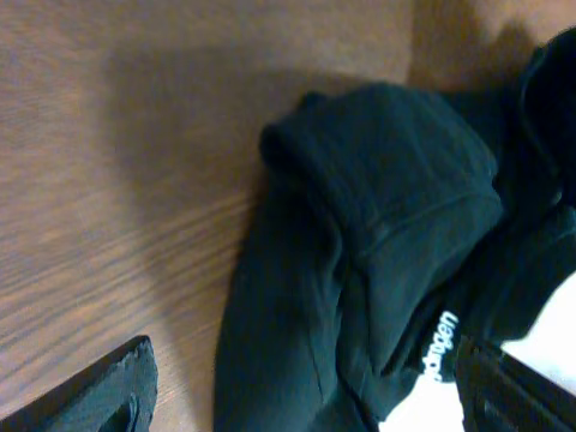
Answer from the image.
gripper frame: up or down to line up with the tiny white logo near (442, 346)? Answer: down
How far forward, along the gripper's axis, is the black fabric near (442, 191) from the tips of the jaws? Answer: 7.9 centimeters
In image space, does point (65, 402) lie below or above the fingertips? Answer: below
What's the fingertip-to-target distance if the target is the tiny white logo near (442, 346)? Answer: 11.3 centimeters
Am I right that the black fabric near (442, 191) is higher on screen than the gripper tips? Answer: yes
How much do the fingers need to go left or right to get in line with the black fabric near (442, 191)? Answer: right by 5.6 centimeters
